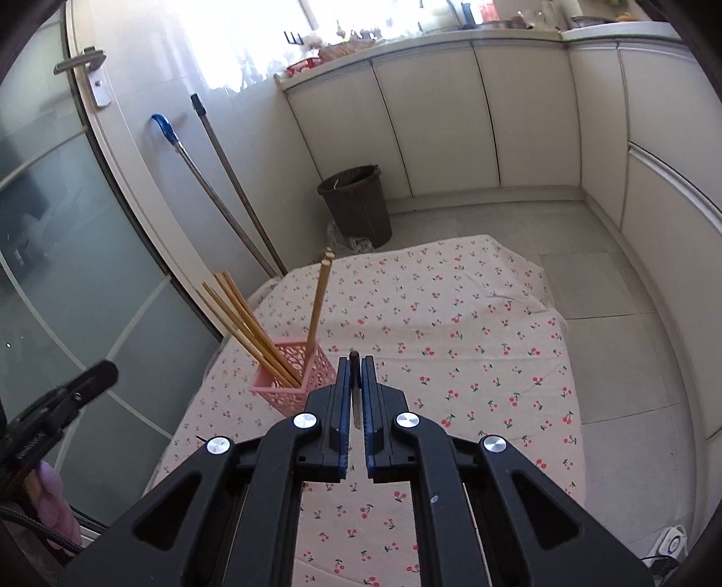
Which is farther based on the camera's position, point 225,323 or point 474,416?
point 225,323

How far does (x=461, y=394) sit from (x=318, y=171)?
1183 millimetres

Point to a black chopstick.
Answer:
(354, 357)

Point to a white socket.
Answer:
[673,547]

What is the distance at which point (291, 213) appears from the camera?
102.5 centimetres

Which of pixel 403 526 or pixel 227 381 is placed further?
pixel 227 381

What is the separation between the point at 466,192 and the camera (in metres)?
1.089

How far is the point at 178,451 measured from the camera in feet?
1.185

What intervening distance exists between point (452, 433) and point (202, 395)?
44.1 centimetres

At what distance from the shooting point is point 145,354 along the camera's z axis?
0.399 m

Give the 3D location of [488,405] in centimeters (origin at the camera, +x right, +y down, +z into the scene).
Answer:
(15.8, 12.8, 28.8)

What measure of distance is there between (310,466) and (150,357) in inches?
20.28

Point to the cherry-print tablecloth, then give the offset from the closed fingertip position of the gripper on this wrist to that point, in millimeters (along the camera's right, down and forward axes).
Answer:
(451,334), offset (135, 15, 247)

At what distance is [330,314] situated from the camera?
49.3cm

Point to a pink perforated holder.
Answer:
(296, 377)

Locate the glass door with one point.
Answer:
(68, 271)

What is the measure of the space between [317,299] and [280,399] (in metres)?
0.133

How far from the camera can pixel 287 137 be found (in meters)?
0.992

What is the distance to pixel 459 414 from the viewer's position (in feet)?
0.966

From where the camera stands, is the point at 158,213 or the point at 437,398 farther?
the point at 158,213

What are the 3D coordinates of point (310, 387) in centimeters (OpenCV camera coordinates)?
(-5.0, 9.7, 29.0)

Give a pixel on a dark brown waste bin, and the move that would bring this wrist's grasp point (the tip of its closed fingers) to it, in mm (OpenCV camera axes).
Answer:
(357, 203), offset (3, -383, 849)

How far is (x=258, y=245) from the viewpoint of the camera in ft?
2.778
